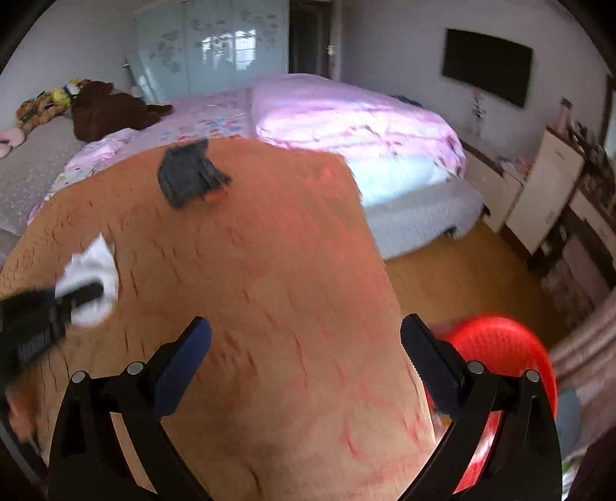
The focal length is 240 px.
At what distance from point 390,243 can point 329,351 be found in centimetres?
83.8

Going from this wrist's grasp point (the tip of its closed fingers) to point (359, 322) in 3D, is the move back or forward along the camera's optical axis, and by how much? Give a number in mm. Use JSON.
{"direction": "forward", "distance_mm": 25}

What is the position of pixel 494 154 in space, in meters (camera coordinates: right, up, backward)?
(1.332, 0.703, -1.161)

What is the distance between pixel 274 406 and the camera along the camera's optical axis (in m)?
0.115

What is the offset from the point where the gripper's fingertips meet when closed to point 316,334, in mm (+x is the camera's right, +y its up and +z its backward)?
(6, -16, -20)

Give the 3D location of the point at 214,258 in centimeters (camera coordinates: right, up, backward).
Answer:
(-7.7, -0.4, -18.9)

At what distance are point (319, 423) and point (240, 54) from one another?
3894mm

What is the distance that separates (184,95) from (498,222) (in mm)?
4030

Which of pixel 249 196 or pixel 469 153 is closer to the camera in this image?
pixel 249 196

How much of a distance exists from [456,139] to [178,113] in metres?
1.693

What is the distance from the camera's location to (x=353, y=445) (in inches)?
3.89

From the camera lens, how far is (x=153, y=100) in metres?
2.468

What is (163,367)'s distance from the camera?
0.209ft

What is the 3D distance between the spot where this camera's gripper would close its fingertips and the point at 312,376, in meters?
0.037

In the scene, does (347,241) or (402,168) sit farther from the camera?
(402,168)

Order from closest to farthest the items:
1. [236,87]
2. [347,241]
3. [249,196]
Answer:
[347,241], [249,196], [236,87]

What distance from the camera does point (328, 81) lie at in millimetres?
1302

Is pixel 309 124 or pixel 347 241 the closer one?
pixel 347 241

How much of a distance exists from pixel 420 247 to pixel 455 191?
0.320 metres

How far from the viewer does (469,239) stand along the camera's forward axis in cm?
111.2

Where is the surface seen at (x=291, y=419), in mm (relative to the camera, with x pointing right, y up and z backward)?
(-8, -94, -111)

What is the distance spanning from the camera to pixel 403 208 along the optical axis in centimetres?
82.9

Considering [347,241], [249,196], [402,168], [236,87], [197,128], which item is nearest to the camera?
[347,241]

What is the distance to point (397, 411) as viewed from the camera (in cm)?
11.1

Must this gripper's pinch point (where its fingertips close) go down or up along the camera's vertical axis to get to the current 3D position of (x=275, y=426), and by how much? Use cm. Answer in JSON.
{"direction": "down", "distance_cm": 6.0}

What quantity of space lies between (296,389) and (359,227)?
0.515ft

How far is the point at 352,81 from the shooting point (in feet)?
10.043
